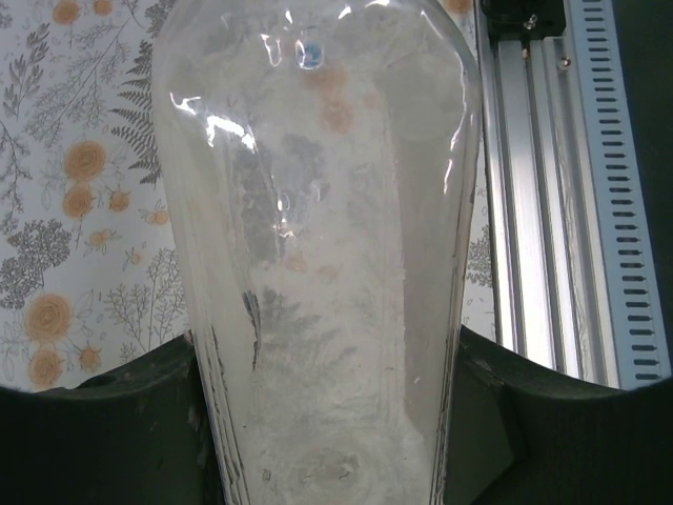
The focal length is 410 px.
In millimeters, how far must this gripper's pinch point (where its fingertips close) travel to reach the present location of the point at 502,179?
273

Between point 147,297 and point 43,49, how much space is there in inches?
11.38

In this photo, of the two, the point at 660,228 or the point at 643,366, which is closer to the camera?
the point at 643,366

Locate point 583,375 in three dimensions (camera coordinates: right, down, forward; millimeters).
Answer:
(198, 96, 322)

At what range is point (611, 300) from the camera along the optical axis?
33.4cm

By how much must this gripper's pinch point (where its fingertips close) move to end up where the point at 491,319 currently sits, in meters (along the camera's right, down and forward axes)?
(0.129, 0.035, 0.186)

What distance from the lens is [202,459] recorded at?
8.9 cm

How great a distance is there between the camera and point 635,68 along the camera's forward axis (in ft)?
1.25

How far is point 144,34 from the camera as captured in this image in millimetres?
417

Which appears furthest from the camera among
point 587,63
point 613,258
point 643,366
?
point 587,63

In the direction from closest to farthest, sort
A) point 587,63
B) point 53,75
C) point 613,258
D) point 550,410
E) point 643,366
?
point 550,410 < point 643,366 < point 613,258 < point 587,63 < point 53,75

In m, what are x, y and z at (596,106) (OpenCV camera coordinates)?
(0.243, -0.135, 0.374)

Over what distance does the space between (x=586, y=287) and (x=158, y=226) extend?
370 millimetres

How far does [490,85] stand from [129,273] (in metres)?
0.37

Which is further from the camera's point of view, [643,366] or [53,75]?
[53,75]

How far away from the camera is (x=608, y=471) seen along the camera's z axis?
43mm

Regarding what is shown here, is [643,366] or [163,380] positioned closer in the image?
[163,380]

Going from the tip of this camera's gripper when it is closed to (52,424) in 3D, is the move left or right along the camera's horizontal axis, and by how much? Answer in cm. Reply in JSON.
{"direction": "left", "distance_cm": 3.4}

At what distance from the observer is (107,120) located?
395 millimetres

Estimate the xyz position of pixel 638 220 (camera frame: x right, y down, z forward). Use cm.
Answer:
(26.2, -2.8, 34.8)

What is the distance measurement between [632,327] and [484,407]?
1.111ft

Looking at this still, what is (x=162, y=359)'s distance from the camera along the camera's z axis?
0.09m

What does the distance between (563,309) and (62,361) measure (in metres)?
0.42

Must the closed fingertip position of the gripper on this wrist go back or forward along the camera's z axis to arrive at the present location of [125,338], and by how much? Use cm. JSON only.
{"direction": "forward", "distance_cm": 19.5}

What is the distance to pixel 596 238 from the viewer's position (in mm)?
347

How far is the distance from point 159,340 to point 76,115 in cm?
23.9

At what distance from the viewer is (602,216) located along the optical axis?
35.1 centimetres
